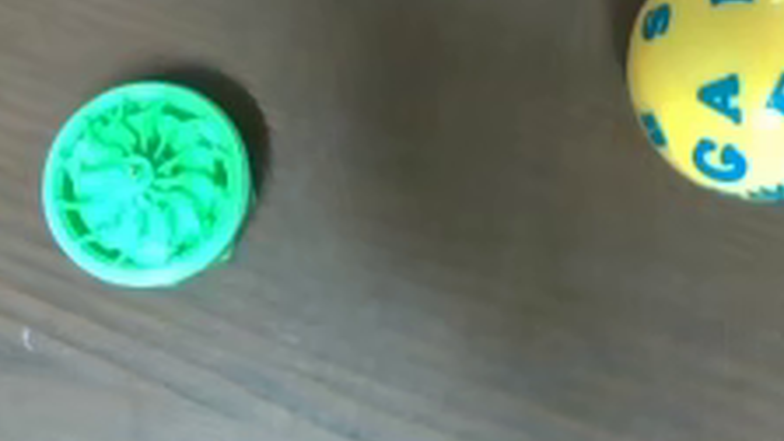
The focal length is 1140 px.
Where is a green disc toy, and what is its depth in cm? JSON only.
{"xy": [145, 176], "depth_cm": 28.6}
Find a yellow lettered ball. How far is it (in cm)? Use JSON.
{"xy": [761, 64], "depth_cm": 26.1}
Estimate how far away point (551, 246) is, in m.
0.31
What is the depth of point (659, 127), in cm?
28.1
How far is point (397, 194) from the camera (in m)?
0.31
